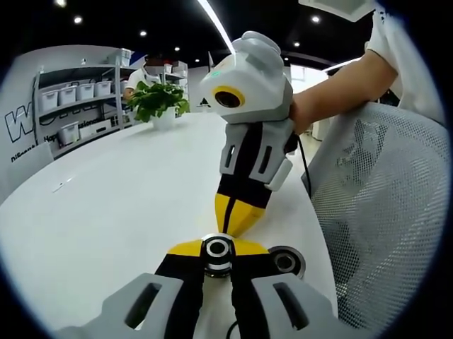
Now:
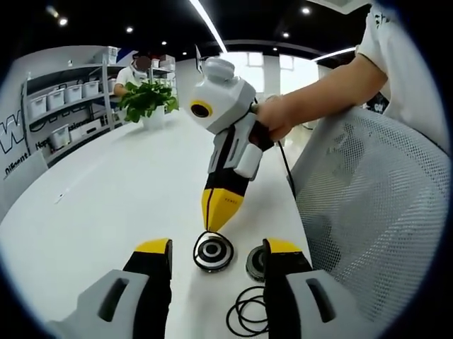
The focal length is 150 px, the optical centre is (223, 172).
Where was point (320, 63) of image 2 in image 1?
[330, 74]
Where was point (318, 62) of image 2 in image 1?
[328, 73]
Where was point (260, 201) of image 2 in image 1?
[273, 203]
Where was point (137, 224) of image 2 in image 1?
[135, 219]
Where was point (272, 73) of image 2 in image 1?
hidden
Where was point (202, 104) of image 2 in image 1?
moved
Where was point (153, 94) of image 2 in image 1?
[165, 94]
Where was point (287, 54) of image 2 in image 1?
[298, 64]
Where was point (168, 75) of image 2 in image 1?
[180, 82]
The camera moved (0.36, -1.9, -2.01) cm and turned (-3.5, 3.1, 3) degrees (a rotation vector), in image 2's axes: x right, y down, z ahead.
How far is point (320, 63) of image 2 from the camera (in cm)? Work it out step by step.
Match in image 1: (330, 74)
Lens distortion: too large to triangulate
Depth ≈ 374.5 cm
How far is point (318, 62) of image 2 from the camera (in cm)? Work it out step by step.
Match in image 1: (328, 73)
Lens distortion: too large to triangulate
Depth ≈ 374.0 cm
